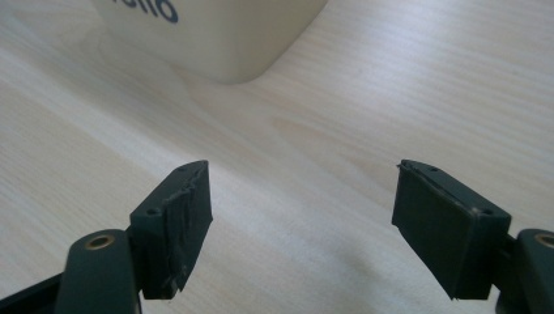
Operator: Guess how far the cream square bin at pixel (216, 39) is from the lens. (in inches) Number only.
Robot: 6.2
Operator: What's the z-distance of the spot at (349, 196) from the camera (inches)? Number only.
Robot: 5.7
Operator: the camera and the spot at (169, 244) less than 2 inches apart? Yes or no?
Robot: No
